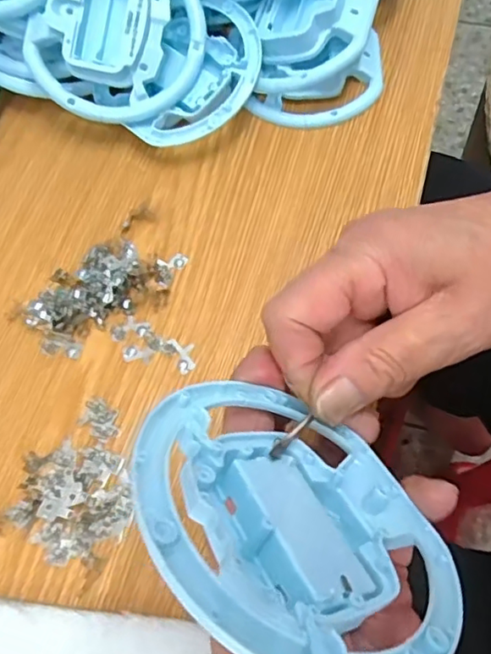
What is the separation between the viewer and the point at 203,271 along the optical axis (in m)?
0.32

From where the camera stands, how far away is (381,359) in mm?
200

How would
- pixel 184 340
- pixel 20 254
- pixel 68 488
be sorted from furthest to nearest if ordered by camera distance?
pixel 20 254 > pixel 184 340 > pixel 68 488

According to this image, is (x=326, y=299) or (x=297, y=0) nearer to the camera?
(x=326, y=299)

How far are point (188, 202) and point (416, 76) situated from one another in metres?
0.17

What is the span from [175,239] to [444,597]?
22.7cm

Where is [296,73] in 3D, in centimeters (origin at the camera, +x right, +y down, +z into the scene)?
(3.1, -15.5, 34.3)

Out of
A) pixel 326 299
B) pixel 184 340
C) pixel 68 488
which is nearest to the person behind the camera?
pixel 326 299

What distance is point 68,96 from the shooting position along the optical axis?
1.127ft

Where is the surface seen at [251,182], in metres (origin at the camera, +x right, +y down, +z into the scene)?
(0.004, -0.085, 0.337)

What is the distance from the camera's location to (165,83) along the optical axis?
36.6 centimetres

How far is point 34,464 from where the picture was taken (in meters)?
0.29

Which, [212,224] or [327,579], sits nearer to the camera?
[327,579]

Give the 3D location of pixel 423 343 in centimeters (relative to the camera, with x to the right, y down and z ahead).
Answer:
(6.2, 0.6, 19.9)

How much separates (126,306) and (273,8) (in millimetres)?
207

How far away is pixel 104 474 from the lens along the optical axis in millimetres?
283

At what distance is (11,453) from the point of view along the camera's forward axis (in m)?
0.30

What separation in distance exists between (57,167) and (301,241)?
6.26 inches

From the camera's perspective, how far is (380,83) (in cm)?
35.7

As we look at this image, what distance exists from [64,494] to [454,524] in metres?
0.84

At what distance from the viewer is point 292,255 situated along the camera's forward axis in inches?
12.46

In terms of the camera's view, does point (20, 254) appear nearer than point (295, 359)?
No

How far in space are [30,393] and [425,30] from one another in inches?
13.28
